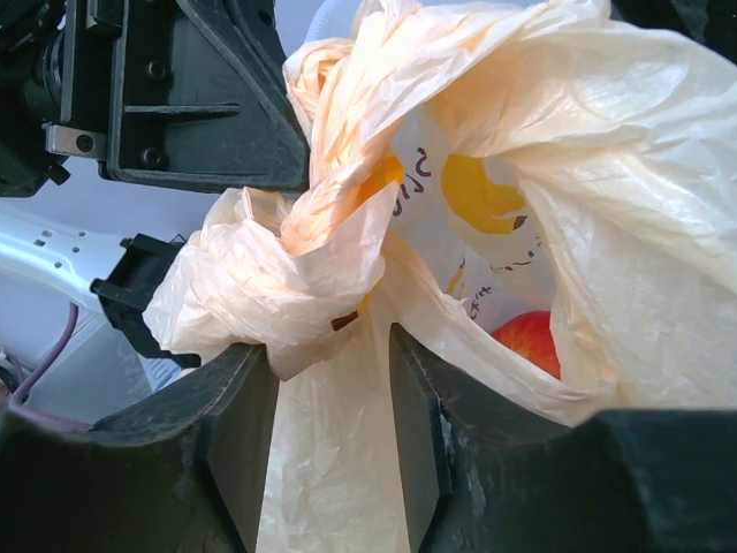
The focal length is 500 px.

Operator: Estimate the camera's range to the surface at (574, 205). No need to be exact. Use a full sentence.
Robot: The range from the camera to the surface at (574, 205) is 0.12 m.
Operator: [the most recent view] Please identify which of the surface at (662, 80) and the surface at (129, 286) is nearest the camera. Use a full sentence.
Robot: In the comparison between the surface at (662, 80) and the surface at (129, 286), the closer to the camera is the surface at (662, 80).
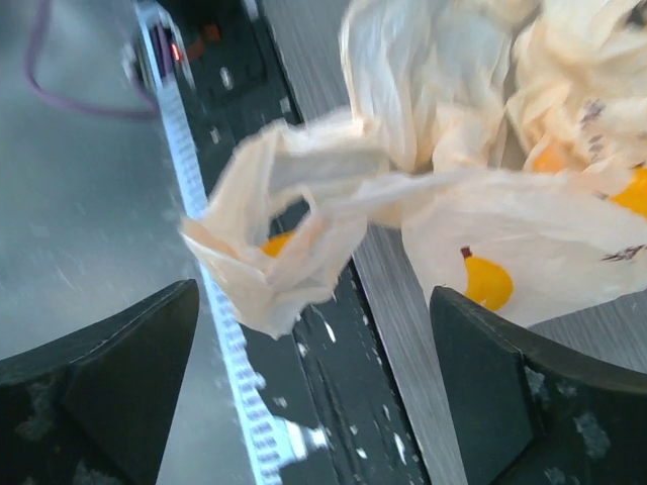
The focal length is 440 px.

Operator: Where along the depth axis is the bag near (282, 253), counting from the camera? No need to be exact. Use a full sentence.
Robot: The depth at the bag near (282, 253) is 0.17 m.
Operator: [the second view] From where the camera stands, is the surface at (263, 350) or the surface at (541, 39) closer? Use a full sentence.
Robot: In the depth comparison of the surface at (263, 350) and the surface at (541, 39), the closer one is the surface at (541, 39).
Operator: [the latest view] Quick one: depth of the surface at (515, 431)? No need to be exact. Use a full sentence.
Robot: The surface at (515, 431) is at a depth of 0.09 m.
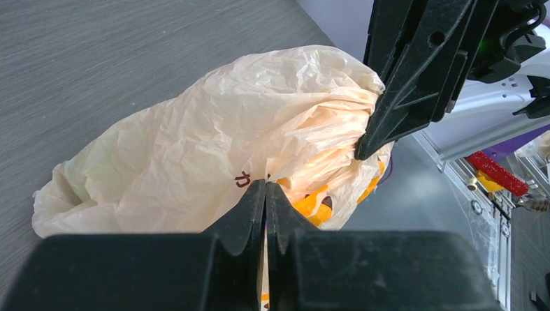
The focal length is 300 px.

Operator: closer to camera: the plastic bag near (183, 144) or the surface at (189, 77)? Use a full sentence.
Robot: Comparing the plastic bag near (183, 144) with the surface at (189, 77), the nearer to the camera is the plastic bag near (183, 144).
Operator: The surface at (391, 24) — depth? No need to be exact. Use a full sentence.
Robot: From the viewpoint of this photo, the surface at (391, 24) is 0.19 m away.
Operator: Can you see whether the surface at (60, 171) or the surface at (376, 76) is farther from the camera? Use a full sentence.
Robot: Between the surface at (376, 76) and the surface at (60, 171), the one that lies farther from the camera is the surface at (60, 171).
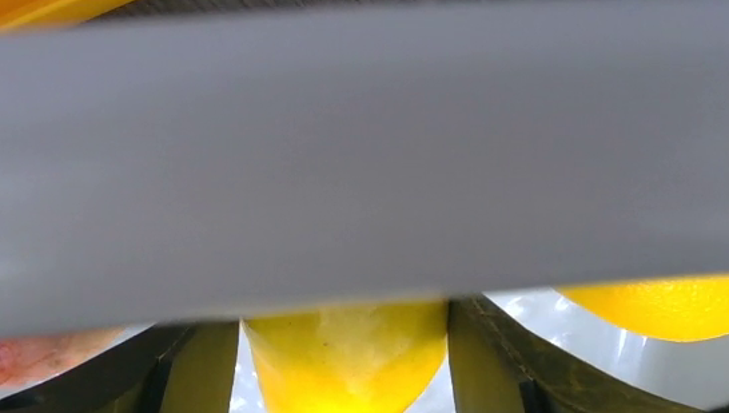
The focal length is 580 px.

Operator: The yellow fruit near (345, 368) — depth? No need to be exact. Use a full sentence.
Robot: Seen from the camera, the yellow fruit near (345, 368) lies at a depth of 0.14 m.
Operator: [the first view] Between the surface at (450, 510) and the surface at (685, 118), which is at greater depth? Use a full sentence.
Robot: Comparing the surface at (450, 510) with the surface at (685, 118), the object at greater depth is the surface at (685, 118).
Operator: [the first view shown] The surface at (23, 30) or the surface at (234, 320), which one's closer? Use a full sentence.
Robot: Weighing the surface at (234, 320) against the surface at (23, 30) for camera distance, the nearer is the surface at (234, 320).
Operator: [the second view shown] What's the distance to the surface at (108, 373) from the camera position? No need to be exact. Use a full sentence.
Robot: The distance from the camera to the surface at (108, 373) is 0.09 m.
